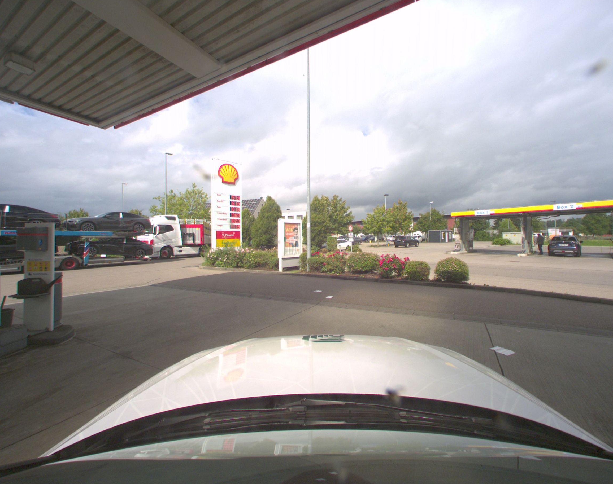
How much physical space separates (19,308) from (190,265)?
14.9 metres

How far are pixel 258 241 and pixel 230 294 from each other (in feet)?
84.9

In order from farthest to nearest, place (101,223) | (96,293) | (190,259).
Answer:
(190,259), (101,223), (96,293)

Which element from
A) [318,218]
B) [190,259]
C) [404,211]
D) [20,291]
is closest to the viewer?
[20,291]

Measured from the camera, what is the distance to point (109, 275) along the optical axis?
43.6 feet

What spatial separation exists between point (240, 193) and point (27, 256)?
14.6 meters

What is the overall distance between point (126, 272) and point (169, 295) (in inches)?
349

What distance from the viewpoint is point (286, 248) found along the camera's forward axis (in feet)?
44.0

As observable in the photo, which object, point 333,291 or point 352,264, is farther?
point 352,264

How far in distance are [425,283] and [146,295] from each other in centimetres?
874

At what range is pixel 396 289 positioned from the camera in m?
7.61

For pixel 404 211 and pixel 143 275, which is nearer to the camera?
pixel 143 275

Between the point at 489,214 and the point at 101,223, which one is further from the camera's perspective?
the point at 489,214

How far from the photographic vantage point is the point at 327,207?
101 feet

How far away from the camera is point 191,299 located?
24.3 ft

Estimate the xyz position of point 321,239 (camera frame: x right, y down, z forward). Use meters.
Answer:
(1.68, -0.30, 26.74)

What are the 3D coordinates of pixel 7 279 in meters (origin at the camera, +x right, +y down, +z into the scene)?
(-4.15, 0.51, 3.82)

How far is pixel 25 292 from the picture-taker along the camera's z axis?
4.22m

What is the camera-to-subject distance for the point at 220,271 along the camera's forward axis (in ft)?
46.6

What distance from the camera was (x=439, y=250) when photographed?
27157mm

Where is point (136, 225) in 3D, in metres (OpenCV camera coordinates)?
(-12.14, -1.16, 19.10)

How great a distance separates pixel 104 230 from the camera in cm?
1746

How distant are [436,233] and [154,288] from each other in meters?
49.1
